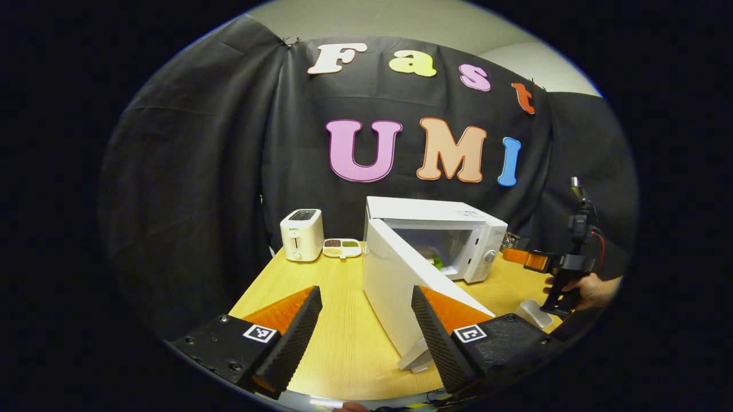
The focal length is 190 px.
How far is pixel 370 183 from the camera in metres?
0.768

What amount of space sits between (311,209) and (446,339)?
733 mm

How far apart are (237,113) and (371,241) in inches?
29.03

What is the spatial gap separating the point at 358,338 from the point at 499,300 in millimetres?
423

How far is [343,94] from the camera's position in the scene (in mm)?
651

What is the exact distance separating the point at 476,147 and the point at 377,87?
1.816 feet

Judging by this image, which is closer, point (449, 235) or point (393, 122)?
point (449, 235)

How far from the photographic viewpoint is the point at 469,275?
18.96 inches

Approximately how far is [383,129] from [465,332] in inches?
30.60

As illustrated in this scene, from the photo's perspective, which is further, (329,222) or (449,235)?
(329,222)

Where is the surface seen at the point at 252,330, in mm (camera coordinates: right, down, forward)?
(-59, 70, 60)

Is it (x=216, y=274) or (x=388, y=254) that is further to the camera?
(x=216, y=274)

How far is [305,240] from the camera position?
564 millimetres

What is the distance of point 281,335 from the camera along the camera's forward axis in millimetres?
68

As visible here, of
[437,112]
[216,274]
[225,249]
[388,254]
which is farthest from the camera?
[437,112]

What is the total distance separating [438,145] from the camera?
70.4 cm

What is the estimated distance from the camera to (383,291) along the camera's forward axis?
310 mm

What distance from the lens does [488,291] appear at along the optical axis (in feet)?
1.409

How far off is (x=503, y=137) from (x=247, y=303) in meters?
1.266

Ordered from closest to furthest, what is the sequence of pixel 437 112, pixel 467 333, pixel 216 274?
pixel 467 333
pixel 216 274
pixel 437 112

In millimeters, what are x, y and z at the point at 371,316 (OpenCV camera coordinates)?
(13, 288, 370)

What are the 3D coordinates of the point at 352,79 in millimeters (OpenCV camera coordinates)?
(-61, -672, 627)

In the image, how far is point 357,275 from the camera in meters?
0.547
